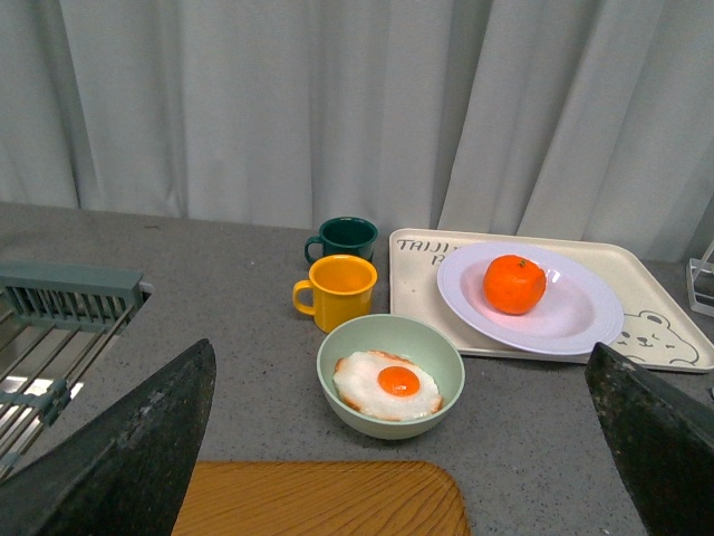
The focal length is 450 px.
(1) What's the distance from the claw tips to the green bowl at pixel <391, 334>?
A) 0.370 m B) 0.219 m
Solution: A
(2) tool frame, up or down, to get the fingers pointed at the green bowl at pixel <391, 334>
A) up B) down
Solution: B
